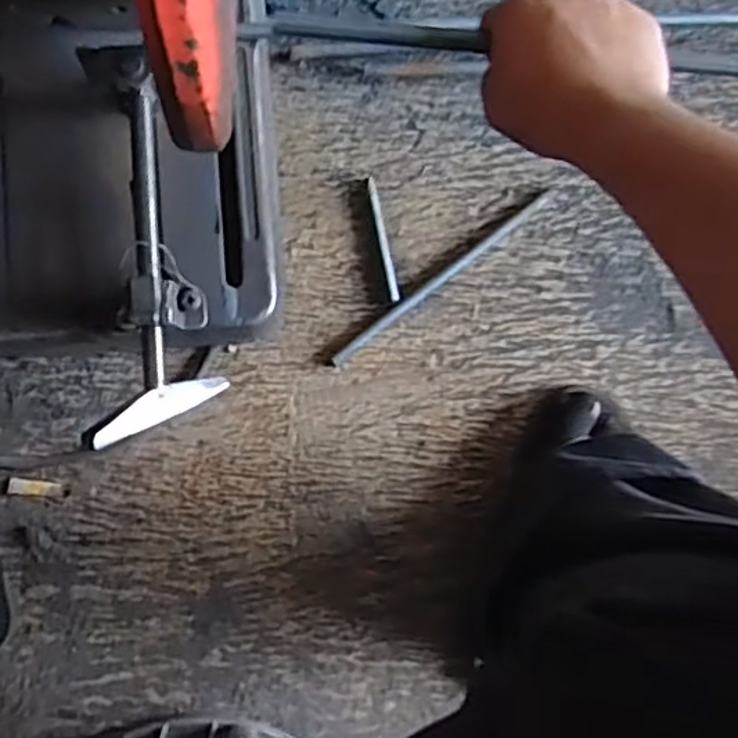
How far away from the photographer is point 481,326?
0.703m

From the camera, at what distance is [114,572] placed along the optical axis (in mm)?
659

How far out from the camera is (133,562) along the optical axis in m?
0.660

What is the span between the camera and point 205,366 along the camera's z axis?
66.7 centimetres

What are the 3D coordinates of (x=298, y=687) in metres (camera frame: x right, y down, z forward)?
(-0.059, 0.264, 0.674)

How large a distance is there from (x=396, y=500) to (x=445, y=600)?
0.095 m

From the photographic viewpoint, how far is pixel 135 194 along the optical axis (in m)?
0.576

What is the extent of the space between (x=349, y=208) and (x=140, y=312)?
0.231 metres

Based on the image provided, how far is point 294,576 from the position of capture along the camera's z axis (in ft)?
2.223

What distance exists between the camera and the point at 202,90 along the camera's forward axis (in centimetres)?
32.8

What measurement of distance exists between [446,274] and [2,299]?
0.362 meters

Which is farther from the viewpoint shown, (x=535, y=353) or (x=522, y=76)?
(x=535, y=353)

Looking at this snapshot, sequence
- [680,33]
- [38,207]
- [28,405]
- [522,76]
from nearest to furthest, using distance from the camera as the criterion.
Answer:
1. [522,76]
2. [38,207]
3. [28,405]
4. [680,33]

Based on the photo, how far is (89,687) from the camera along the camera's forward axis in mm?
651

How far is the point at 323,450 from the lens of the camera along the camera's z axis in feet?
2.240

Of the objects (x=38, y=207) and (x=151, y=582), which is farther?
(x=151, y=582)

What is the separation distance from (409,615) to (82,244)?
40.7 centimetres

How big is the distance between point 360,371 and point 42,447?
0.273m

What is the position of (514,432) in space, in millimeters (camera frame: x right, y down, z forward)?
(127, 55, 705)

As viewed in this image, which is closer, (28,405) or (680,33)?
(28,405)

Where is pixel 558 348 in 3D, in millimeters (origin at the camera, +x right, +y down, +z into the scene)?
(169, -19, 713)

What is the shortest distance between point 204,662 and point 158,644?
0.133 ft

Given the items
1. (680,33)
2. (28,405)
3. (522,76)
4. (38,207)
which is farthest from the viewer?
(680,33)
